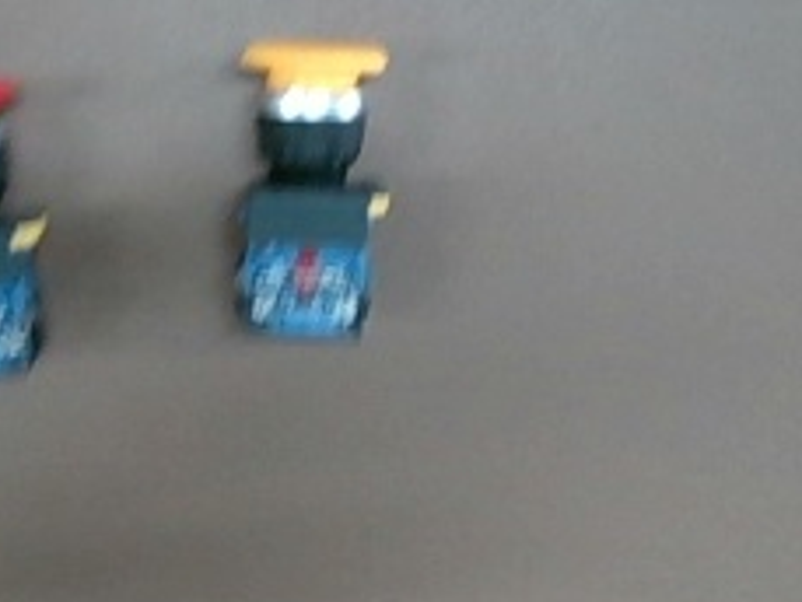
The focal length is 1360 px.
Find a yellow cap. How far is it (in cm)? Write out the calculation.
Pixel: (330, 64)
Endpoints: (243, 66), (383, 66)
Size in pixels = 383 - 243 = 140 px
Physical size: about 3.7 cm
Distance from the camera = focal length * physical size / size in pixels = 1360 * 3.7 / 140 = 35.9 cm
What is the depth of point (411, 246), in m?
0.395
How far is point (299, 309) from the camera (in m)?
0.370
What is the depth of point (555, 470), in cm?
41.0
